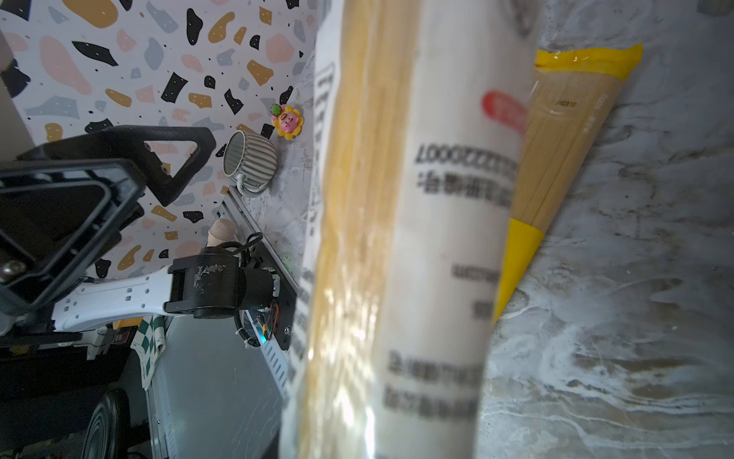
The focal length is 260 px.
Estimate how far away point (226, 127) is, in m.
0.573
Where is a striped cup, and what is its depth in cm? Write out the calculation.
Pixel: (248, 157)
Endpoints: (237, 186), (263, 136)
Apparent size = √((263 − 237)² + (186 − 136)²) = 56 px
Actual size ≈ 10.1 cm
Distance from the camera = focal length × actual size / apparent size = 260 × 10.1 / 56 = 46.9 cm
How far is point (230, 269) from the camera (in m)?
0.359
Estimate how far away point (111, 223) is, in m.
0.129
